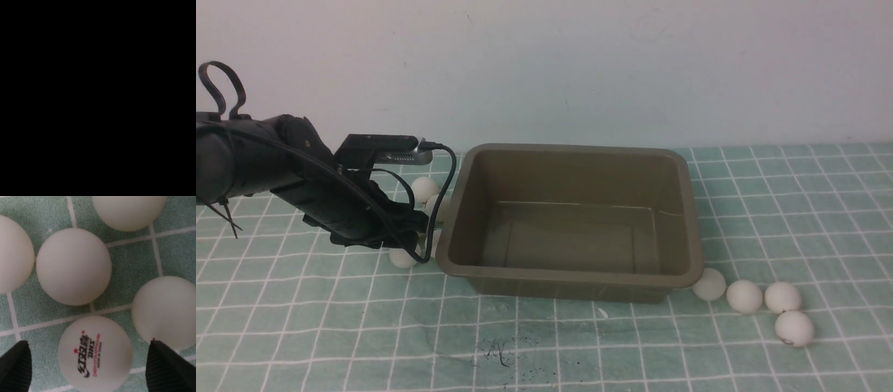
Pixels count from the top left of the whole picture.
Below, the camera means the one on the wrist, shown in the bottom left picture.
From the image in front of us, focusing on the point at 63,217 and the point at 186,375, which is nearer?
the point at 186,375

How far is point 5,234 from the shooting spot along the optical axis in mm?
123

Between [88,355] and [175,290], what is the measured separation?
0.188 feet

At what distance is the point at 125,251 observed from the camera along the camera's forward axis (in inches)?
6.23

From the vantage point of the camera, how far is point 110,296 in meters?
0.157

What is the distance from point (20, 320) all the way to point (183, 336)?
0.307 ft

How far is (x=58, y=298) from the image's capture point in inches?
5.09

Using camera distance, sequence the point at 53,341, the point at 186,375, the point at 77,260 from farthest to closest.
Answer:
the point at 53,341
the point at 77,260
the point at 186,375

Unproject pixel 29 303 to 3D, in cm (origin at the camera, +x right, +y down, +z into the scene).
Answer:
(-4.2, 0.6, 14.8)

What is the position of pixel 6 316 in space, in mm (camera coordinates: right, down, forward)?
(-56, 13, 146)

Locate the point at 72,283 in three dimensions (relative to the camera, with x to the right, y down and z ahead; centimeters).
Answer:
(-1.3, -0.5, 12.5)

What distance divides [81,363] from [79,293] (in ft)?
0.116

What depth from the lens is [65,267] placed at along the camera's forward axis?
0.124 meters

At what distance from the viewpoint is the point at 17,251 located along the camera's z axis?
0.125m

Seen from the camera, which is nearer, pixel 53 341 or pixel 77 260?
pixel 77 260

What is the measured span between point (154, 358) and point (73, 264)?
0.059 meters

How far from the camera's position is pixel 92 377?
0.402 ft

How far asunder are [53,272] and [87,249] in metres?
0.021

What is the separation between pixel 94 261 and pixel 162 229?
6.1cm

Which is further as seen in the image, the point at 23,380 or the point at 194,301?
the point at 194,301

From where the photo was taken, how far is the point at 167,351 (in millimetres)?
103

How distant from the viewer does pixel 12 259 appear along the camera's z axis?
0.124 meters

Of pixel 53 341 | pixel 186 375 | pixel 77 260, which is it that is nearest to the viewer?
pixel 186 375
